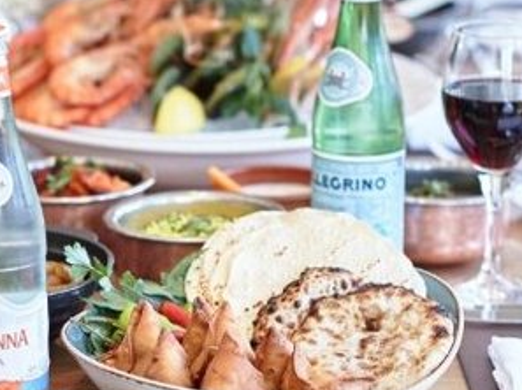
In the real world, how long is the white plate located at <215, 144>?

0.39 m

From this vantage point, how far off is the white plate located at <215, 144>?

3.00 m

